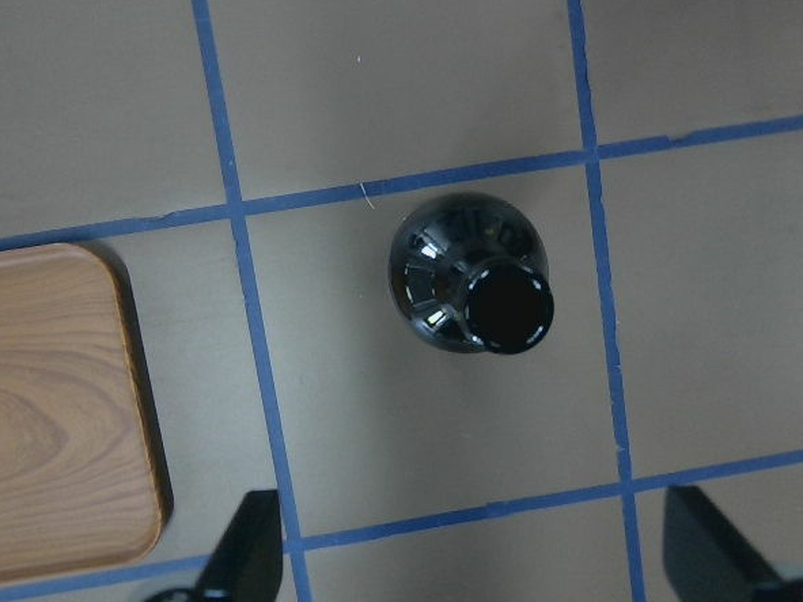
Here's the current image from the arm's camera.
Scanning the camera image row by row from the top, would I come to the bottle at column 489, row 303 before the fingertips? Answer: yes
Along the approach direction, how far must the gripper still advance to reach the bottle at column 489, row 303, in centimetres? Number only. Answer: 3.4
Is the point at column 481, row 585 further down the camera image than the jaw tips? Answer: yes
